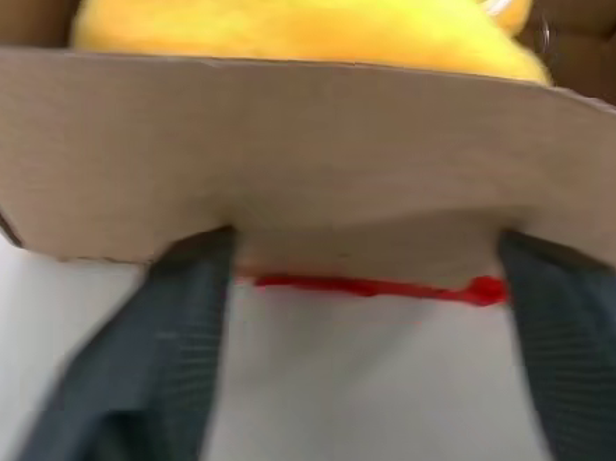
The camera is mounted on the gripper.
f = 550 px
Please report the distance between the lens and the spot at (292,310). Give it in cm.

I'd estimate 11.6cm.

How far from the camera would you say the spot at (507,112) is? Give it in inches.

The depth is 2.5in.

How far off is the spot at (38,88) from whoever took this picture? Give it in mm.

Depth: 65mm.

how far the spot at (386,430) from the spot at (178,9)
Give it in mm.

roughly 84mm

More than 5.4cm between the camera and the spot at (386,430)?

yes

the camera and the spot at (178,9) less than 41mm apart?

no

